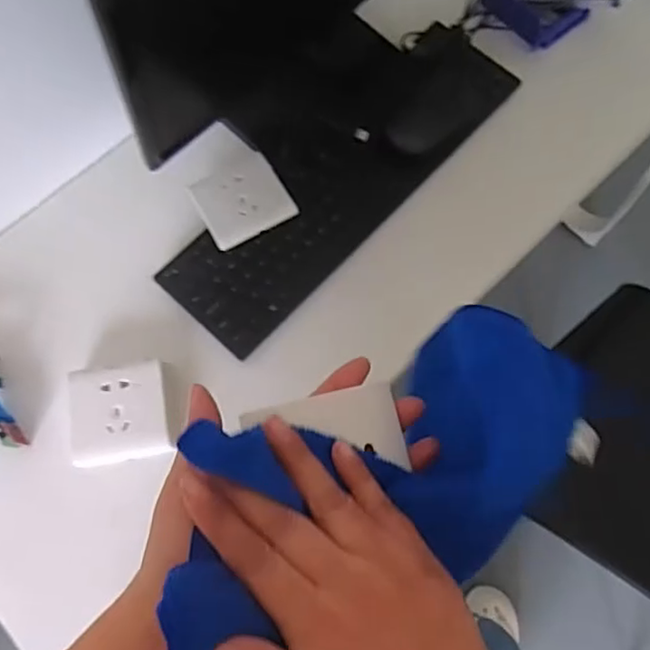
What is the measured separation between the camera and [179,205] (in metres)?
0.657

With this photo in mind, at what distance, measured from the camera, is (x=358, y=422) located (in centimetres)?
34.3

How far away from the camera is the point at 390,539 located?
303 mm

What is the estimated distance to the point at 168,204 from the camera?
66.0 cm

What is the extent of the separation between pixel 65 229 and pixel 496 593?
1.052m

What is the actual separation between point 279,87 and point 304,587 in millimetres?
547

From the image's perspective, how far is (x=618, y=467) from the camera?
0.953 meters

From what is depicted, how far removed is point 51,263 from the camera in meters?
0.659

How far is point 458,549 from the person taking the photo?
1.112 feet

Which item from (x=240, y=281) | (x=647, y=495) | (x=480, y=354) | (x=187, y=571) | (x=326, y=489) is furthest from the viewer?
(x=647, y=495)

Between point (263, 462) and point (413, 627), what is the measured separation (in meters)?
0.098

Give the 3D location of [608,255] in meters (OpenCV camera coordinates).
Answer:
(0.637, -0.155, 1.434)

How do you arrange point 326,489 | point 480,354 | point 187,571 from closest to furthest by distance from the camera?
point 187,571 < point 326,489 < point 480,354

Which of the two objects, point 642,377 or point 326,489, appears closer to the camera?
point 326,489

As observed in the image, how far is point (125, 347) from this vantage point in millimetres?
626

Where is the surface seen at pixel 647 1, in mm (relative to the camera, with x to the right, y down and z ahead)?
(345, -346, 682)

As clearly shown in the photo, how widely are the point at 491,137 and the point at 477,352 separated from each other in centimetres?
41.7

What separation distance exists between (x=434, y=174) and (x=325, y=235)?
13.8 cm

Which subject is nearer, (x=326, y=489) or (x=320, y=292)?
(x=326, y=489)

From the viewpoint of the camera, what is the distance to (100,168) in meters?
0.706

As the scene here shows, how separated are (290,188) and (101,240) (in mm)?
201

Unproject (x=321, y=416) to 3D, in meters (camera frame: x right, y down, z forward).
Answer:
(-0.002, 0.048, 0.334)

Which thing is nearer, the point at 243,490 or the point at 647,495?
the point at 243,490
